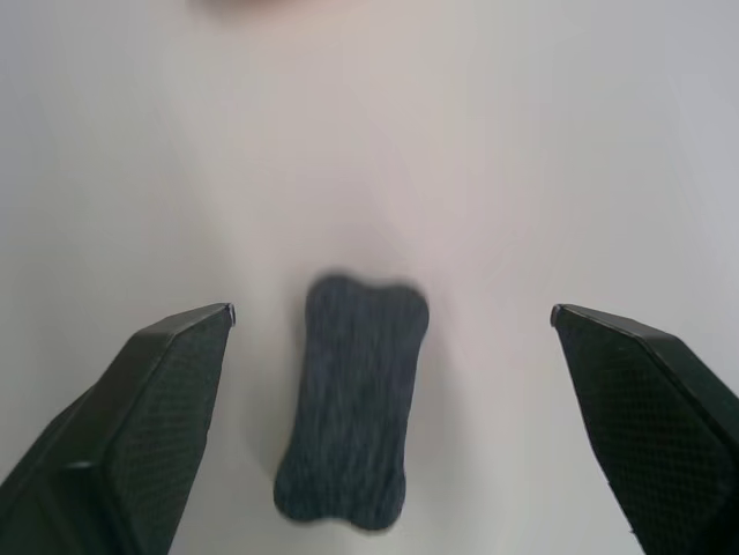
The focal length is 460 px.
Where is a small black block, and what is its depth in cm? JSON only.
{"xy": [350, 398], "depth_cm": 12.5}
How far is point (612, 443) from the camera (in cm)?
7.8
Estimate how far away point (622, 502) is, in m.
0.075
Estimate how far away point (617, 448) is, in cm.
7.6
